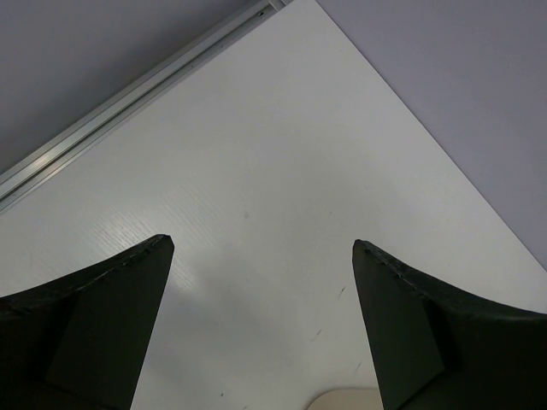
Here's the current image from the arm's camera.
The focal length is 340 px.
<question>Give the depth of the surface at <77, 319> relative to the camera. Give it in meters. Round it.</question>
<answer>0.08</answer>
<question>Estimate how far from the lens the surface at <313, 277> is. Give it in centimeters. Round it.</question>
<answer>38</answer>
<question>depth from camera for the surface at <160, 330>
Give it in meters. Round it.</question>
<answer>0.32</answer>
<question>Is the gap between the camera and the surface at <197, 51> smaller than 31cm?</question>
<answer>No</answer>
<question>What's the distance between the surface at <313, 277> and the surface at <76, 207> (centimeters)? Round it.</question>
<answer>25</answer>
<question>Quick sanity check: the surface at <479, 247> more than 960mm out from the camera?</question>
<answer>No</answer>
